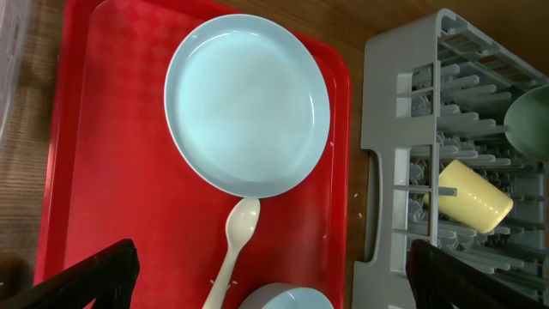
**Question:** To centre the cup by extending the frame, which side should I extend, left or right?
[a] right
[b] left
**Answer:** a

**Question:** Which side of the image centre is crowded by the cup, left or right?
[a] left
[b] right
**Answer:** b

